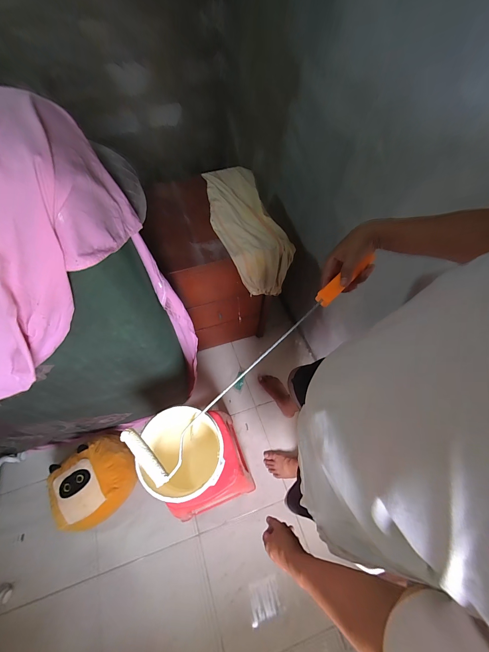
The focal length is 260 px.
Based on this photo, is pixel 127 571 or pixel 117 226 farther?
pixel 127 571

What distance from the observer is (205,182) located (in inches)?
41.72

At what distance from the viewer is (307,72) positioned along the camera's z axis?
3.455 ft

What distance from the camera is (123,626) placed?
939 millimetres

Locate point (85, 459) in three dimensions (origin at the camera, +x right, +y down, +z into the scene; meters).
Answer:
(-0.619, 0.512, 0.998)

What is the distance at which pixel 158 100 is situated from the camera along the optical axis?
1.419 meters

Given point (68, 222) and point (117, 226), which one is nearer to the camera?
point (68, 222)

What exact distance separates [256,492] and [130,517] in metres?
0.536

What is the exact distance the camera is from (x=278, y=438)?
127.0 centimetres

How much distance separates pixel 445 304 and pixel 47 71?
1792mm

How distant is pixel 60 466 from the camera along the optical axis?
100.6cm

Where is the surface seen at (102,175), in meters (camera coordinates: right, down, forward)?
(-0.211, -0.223, 0.376)

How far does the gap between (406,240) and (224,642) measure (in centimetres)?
138.9

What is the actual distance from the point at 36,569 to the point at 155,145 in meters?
2.217

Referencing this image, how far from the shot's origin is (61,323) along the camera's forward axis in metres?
0.403

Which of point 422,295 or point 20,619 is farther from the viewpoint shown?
point 20,619

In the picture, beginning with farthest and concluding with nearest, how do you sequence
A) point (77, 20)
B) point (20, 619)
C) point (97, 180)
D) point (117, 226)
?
point (77, 20), point (20, 619), point (117, 226), point (97, 180)

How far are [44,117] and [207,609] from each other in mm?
1458

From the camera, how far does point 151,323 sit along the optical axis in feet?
1.984

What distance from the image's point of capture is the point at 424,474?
0.209 meters

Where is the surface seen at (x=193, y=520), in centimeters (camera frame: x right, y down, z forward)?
(-21.3, 79.7, 109.3)

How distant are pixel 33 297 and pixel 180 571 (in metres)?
1.199

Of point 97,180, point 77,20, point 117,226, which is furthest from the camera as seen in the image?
point 77,20
